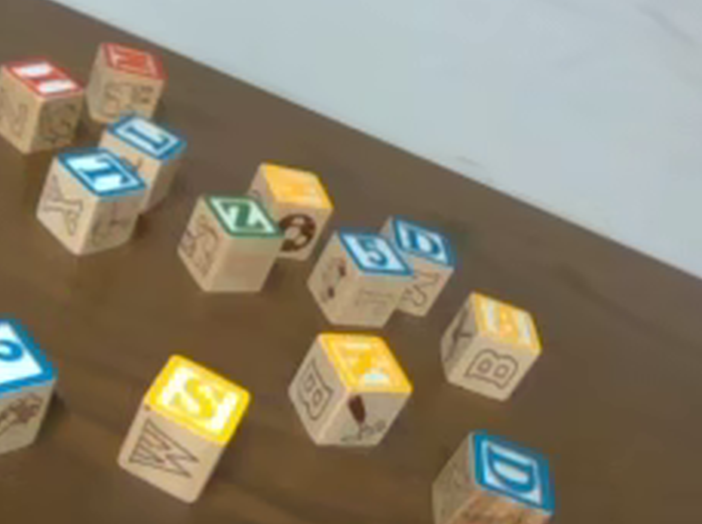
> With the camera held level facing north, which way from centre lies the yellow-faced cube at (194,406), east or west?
west
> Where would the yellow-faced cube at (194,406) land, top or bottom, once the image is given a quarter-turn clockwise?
top
